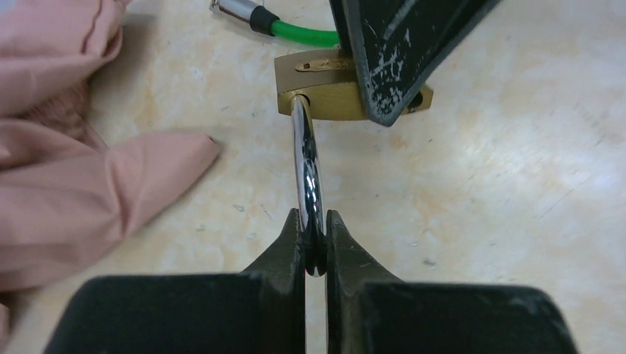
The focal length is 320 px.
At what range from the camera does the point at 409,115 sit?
0.23 m

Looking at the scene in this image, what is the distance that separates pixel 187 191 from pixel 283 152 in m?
0.09

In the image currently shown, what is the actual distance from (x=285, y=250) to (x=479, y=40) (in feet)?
0.71

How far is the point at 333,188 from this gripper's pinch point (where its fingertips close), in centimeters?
8.5

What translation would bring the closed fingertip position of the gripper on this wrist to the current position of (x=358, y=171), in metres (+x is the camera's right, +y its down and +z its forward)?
(0.029, -0.023, 0.081)

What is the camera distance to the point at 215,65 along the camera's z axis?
295 millimetres

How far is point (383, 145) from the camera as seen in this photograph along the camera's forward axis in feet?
0.75

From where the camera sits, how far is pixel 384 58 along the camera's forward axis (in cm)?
11.7

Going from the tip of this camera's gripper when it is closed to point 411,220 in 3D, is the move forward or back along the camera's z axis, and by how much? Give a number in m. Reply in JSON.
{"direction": "forward", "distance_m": 0.062}

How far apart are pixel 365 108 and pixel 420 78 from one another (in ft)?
0.08

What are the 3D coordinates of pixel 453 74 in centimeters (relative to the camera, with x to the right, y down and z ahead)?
(9.6, -7.3, 22.6)

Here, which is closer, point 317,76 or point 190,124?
point 317,76

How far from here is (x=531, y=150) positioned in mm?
199

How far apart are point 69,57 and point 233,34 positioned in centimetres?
13.4

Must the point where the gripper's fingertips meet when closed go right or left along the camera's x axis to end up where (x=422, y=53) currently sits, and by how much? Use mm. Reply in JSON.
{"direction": "right", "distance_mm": 38}

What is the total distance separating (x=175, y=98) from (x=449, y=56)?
24.1 centimetres

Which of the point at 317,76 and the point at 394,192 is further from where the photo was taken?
the point at 394,192

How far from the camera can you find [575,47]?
20.5 centimetres

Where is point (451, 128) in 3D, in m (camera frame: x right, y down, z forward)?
(0.091, -0.033, 0.217)

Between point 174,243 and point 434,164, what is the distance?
21.2cm

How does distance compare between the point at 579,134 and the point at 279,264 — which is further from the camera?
the point at 579,134

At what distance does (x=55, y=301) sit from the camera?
11.27 inches

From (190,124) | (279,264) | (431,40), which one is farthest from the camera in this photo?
(190,124)

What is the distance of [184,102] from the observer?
29.5 cm

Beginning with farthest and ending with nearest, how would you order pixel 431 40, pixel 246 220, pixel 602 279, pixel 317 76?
pixel 246 220, pixel 602 279, pixel 317 76, pixel 431 40

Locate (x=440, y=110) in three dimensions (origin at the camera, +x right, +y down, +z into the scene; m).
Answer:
(0.085, -0.047, 0.222)

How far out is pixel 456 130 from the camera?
0.22 meters
